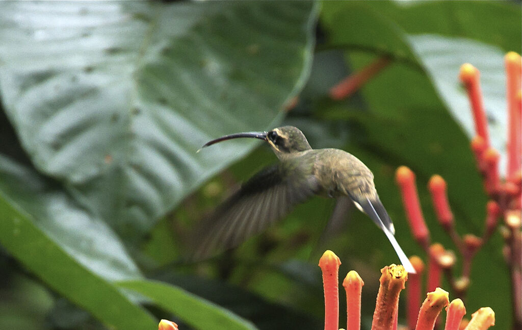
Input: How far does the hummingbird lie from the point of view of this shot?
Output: ~0.542m
